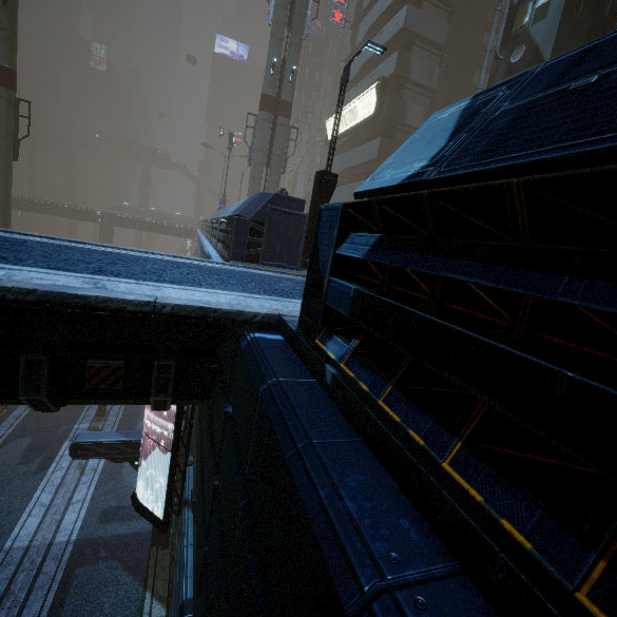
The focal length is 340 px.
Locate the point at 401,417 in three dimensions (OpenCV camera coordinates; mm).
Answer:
(440, 511, 1595)

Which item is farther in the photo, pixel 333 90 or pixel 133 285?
pixel 333 90

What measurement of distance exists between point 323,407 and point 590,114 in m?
1.88

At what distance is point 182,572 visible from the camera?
23.5 ft

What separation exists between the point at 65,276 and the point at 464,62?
106 ft

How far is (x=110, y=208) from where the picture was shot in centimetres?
8039

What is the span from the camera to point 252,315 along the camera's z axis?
11.9 ft

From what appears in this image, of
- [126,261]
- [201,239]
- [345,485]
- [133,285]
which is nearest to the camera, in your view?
[345,485]

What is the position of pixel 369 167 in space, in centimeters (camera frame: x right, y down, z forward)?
(521, -1204, 2824)

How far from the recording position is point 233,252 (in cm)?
914

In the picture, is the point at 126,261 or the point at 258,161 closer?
the point at 126,261

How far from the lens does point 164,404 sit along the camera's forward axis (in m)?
4.65

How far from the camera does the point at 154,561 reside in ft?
43.9

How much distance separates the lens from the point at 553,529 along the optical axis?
949 millimetres

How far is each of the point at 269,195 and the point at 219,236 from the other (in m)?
4.78

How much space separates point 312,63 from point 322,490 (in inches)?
2360

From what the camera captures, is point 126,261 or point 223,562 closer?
point 223,562

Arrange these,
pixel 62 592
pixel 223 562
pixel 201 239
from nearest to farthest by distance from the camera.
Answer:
pixel 223 562 → pixel 62 592 → pixel 201 239

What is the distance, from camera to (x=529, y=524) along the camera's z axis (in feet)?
3.27

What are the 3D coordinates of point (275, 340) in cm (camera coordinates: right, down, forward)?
(-32, 31, 339)

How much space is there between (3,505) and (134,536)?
572 centimetres

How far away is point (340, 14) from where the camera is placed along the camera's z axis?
32.4m

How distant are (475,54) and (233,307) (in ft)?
107
